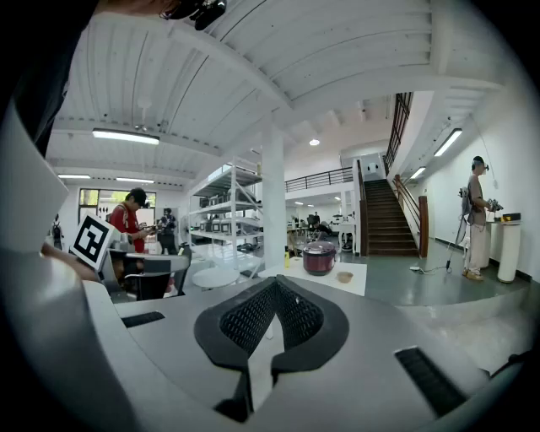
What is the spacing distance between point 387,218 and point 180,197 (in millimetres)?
7858

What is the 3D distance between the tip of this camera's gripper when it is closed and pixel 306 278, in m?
0.915

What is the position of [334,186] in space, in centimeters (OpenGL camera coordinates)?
(325.7, 164.4, -670.1)

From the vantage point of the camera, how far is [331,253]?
2.892ft

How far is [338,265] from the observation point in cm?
109.2

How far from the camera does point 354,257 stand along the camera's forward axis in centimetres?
257.0

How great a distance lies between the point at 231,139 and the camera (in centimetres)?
235.4

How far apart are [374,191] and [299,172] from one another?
469.4cm

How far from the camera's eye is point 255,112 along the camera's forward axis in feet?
5.526

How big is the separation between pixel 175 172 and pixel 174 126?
7.667ft

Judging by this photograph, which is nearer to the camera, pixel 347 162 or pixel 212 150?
pixel 212 150

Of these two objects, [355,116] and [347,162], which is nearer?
[355,116]

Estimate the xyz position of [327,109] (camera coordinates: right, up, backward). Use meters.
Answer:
(0.683, 1.415, -1.340)

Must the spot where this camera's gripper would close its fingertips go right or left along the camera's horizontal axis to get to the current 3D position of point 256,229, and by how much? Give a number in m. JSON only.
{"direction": "left", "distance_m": 0.271}

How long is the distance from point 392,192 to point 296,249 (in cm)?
452.4

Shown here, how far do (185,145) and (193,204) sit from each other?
3809 mm

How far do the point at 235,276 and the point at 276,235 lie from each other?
2.321 ft

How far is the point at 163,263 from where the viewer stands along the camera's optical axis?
13.4 cm

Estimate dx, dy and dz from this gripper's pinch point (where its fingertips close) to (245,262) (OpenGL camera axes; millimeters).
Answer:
(-438, -623, -1615)

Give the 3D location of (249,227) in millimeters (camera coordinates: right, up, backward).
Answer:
(-358, -160, -1657)

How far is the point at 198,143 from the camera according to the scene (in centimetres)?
225.8

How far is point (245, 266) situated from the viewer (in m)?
1.588

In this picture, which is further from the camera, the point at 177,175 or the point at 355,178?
the point at 177,175

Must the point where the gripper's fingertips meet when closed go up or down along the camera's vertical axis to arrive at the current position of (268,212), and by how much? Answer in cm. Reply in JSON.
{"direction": "up", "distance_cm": 9.4}

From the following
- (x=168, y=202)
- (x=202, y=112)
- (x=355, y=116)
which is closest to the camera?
(x=202, y=112)

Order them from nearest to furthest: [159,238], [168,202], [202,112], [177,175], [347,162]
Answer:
[202,112] < [159,238] < [177,175] < [168,202] < [347,162]

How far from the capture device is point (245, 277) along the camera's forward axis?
7.162ft
